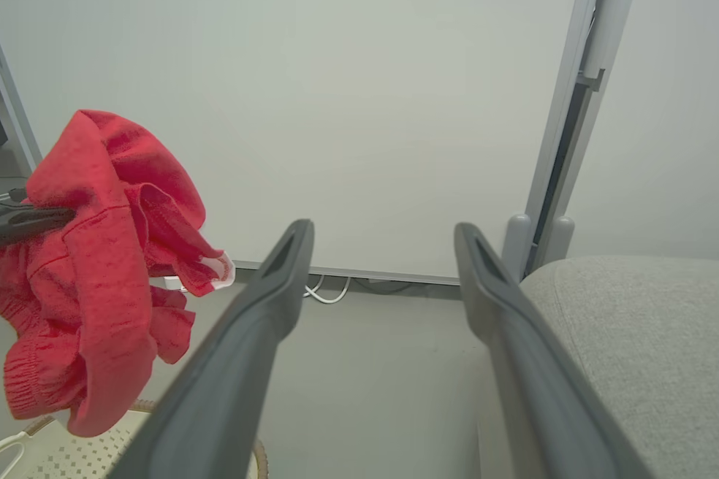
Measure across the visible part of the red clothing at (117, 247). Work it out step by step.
Actual size: about 16.5 cm
Endpoints: (12, 412), (175, 159)
Size in pixels = sqrt((175 - 12)^2 + (412 - 159)^2) = 301 px
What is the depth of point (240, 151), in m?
0.652
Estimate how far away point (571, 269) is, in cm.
36.9
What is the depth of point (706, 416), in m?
0.206
